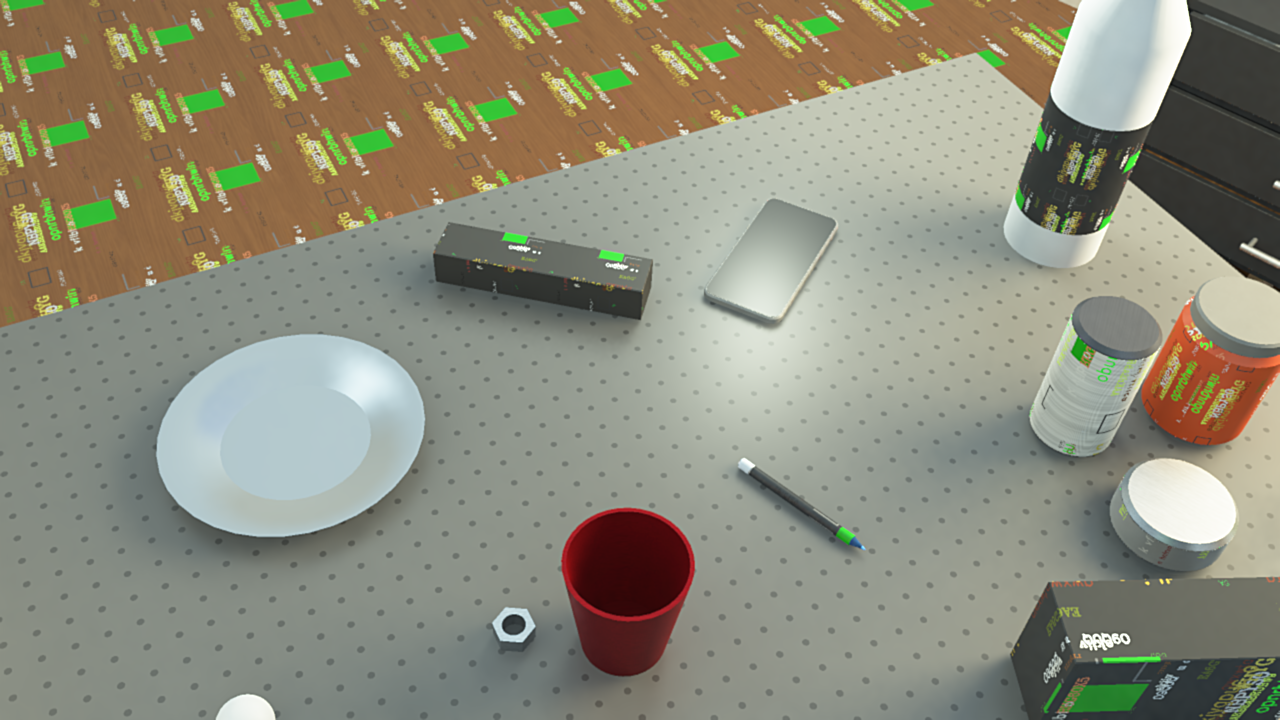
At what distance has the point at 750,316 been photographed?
3.472 feet

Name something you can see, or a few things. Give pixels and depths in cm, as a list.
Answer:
- pen (799,503): 91.6 cm
- cup (626,583): 84.5 cm

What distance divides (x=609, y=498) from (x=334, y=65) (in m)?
2.080

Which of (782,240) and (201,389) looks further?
(782,240)

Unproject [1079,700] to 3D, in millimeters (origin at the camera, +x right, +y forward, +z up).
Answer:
(280, 774, -217)

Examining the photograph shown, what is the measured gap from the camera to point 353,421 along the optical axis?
0.956 m

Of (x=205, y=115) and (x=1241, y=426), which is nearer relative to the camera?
(x=1241, y=426)

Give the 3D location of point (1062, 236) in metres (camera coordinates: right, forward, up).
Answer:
(0.381, 1.094, 0.111)

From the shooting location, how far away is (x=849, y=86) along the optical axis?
2.767 meters

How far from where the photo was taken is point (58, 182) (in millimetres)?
2423

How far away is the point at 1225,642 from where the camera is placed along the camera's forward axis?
0.752 m

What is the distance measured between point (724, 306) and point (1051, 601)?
40.1 centimetres

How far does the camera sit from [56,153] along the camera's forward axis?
8.149ft

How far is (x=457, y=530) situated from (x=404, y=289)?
26.3 centimetres

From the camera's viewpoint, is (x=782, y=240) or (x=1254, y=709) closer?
(x=1254, y=709)

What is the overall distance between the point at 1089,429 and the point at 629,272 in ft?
1.287

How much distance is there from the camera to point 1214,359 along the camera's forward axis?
916 millimetres

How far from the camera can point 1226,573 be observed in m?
0.899
